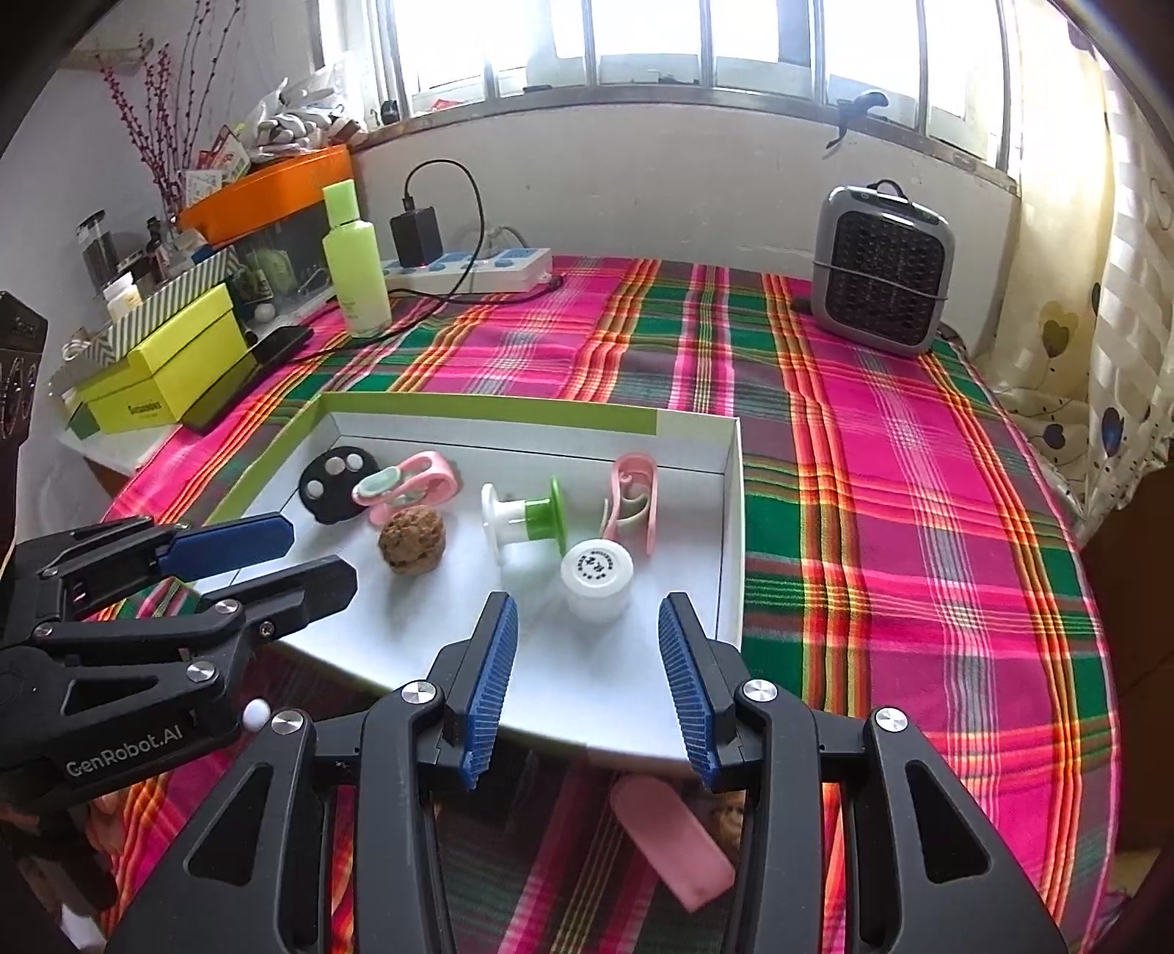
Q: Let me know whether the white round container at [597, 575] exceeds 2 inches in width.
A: no
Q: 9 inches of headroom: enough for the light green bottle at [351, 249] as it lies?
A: yes
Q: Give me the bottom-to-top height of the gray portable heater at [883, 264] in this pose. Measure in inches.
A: 4.9 inches
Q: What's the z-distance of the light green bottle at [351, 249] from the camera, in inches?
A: 12.5 inches
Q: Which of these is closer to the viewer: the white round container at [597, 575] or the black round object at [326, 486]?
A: the white round container
